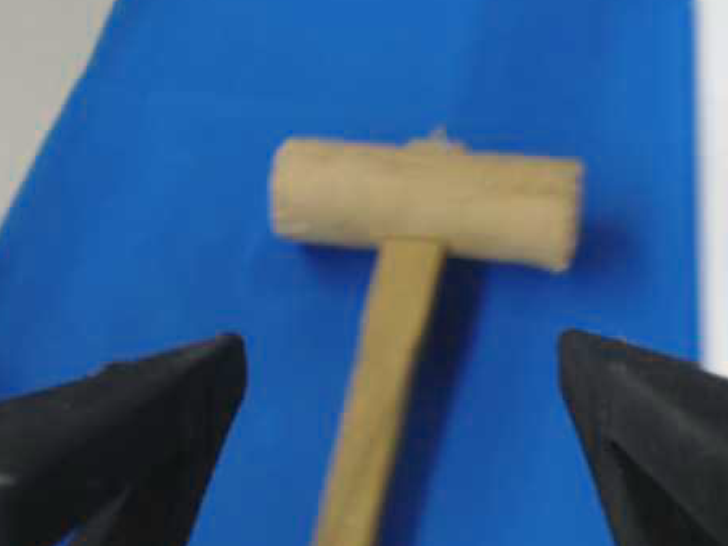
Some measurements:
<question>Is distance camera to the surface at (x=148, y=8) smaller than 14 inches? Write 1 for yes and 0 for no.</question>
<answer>0</answer>
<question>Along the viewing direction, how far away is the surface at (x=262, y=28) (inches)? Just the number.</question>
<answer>20.1</answer>
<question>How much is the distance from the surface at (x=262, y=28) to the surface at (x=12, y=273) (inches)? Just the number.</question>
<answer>6.6</answer>
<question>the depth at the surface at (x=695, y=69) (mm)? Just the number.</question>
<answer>450</answer>
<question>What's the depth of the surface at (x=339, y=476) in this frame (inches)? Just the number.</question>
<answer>13.5</answer>
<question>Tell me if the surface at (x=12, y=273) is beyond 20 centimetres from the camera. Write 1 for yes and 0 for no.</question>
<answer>1</answer>
